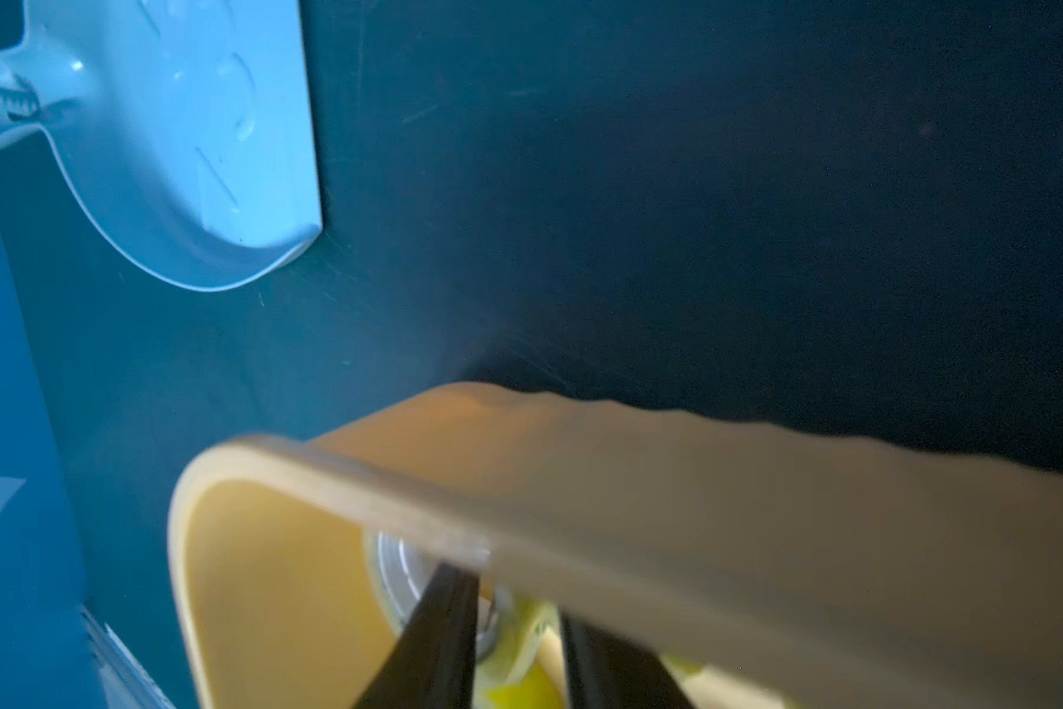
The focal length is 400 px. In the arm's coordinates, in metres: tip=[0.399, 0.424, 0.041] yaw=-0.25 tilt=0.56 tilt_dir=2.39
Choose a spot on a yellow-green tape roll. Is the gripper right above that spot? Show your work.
Yellow-green tape roll: at (514, 657)
Spot straight below the gripper: (547, 518)
Gap right in the image: about 0.001 m
Gap up in the image: about -0.024 m
Image right, in the arm's axes = (cos(yaw), sin(yaw)) = (cos(-0.25), sin(-0.25)) = (0.969, -0.247)
Image up, in the arm's axes = (-sin(yaw), cos(yaw)) = (0.247, 0.969)
Move = gap right * image right + gap up * image up = 0.001 * (0.969, -0.247) + (-0.024) * (0.247, 0.969) = (-0.005, -0.024) m
Goal = tip + move = (0.399, 0.424) + (-0.005, -0.024) = (0.394, 0.400) m
Distance to move = sqrt((-0.005)^2 + (-0.024)^2) = 0.025 m
Lined up (within 0.02 m)? 0.025 >= 0.02, so no
